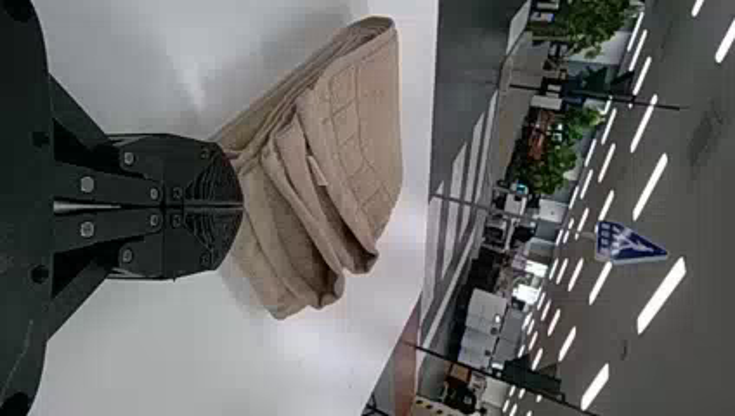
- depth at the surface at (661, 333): 14 feet
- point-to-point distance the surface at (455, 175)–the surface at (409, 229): 14 feet
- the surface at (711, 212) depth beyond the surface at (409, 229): 11 feet
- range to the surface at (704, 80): 17 feet
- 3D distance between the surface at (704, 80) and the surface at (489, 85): 9 feet
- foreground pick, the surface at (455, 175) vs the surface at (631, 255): The surface at (631, 255)
